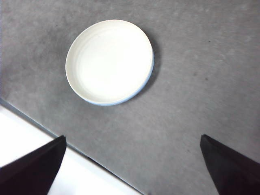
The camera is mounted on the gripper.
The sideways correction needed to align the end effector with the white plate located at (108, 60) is 6 cm to the left.
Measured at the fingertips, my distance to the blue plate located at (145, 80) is 26 cm.
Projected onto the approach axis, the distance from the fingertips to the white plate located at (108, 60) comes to 33 cm.
